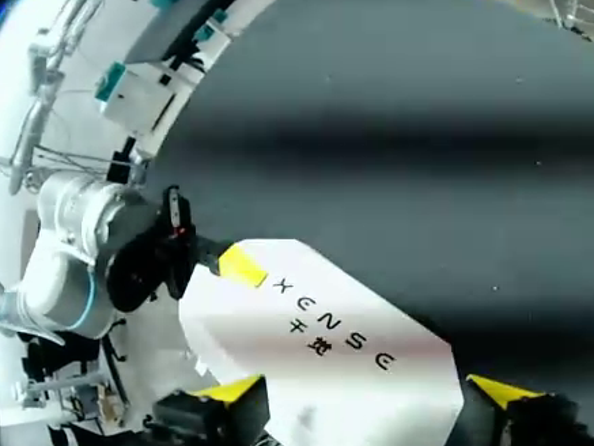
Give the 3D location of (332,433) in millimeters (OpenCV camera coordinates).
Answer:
(16, 129, 141)

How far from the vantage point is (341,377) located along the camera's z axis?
0.177 m

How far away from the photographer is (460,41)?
0.296 metres

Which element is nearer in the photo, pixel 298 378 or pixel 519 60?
pixel 298 378

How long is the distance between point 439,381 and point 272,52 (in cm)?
58.2

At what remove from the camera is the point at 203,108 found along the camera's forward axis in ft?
1.852

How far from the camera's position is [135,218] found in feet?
0.904

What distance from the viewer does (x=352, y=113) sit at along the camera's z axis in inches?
14.02

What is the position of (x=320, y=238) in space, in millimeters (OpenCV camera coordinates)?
(28, 19, 342)

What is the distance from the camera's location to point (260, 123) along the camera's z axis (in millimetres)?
448

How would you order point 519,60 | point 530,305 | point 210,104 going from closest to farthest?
point 530,305
point 519,60
point 210,104

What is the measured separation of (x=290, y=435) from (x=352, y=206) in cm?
24.8

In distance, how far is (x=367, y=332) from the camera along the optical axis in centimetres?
21.7

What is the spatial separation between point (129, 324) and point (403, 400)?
2671 mm

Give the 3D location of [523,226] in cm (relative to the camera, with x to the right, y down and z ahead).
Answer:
(22.2, -0.6, 21.8)

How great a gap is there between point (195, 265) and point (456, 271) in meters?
0.261

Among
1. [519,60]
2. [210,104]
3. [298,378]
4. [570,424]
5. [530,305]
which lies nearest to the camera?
[570,424]

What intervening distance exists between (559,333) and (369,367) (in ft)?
0.661

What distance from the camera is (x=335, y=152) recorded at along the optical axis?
356 mm

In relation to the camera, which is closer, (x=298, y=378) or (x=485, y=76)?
(x=298, y=378)

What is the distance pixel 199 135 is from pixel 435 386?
0.571 meters

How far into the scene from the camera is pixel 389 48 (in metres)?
0.353

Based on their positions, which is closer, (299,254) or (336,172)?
(299,254)
